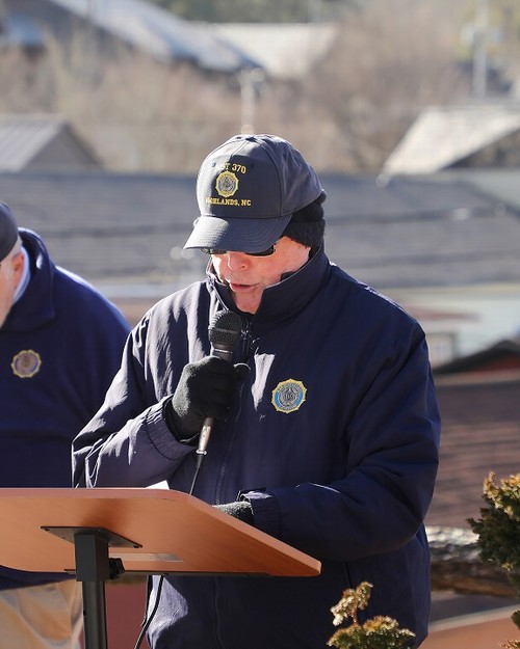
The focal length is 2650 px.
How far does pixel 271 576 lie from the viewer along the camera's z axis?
568 centimetres

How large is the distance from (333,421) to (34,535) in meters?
0.88

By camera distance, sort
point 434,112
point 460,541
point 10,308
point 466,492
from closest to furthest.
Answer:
1. point 10,308
2. point 460,541
3. point 466,492
4. point 434,112

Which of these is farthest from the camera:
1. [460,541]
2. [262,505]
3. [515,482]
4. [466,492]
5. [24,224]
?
[24,224]

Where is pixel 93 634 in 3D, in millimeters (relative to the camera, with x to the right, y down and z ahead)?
(-323, 602, 5133)

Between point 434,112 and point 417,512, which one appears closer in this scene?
point 417,512

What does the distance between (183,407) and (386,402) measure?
438 millimetres

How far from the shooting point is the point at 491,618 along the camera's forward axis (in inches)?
457

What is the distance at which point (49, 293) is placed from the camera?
26.6 feet

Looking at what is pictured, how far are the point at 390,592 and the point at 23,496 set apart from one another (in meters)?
1.32

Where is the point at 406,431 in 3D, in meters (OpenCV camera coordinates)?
(0.31, 0.23, 5.64)

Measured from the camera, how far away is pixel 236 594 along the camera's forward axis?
18.9 ft

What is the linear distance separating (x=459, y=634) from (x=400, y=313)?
5.11m

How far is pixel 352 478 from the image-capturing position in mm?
5645

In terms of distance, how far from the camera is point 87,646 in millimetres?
5195

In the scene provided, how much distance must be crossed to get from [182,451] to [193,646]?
440 millimetres

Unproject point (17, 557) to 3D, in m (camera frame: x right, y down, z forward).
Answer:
(-0.51, 0.49, 5.54)

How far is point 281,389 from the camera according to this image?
583cm

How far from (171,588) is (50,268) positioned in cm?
244

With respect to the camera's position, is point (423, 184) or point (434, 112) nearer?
point (423, 184)

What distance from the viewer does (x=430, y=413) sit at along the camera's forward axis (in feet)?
19.1

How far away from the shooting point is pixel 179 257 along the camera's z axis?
4084cm
